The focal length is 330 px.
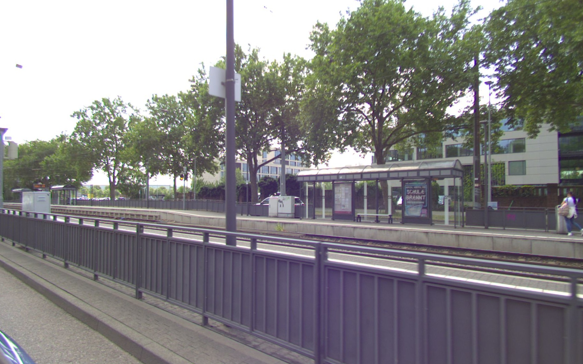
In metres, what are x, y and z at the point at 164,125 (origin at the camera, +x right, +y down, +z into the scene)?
(-18.58, -8.02, 47.74)

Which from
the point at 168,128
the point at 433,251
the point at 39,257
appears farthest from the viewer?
the point at 168,128

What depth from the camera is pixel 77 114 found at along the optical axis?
59790mm

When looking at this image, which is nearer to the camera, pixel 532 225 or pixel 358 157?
pixel 532 225

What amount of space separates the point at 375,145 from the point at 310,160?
15.1 meters

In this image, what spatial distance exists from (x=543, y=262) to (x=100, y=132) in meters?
63.1

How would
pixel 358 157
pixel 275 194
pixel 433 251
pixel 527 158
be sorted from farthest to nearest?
pixel 527 158 → pixel 275 194 → pixel 358 157 → pixel 433 251

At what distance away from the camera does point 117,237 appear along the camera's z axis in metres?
11.1

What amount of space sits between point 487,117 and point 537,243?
18288 millimetres

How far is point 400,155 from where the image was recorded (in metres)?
35.0

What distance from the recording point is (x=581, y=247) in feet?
31.8

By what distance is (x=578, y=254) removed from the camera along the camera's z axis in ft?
32.0

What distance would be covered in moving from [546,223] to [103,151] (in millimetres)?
59147

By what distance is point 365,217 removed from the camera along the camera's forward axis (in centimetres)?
1786

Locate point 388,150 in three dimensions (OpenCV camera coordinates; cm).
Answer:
(825, -266, 2889)

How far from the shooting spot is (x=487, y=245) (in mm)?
11088

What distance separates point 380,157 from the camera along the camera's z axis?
27602mm

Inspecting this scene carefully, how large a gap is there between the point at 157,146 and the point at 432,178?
36.0m

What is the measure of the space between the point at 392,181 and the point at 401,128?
12.8m

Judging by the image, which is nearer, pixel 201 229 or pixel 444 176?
pixel 444 176

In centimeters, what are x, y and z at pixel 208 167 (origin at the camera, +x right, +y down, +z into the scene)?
(-1183, -198, 4677)

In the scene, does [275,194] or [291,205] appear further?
[275,194]

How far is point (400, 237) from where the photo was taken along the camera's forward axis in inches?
508
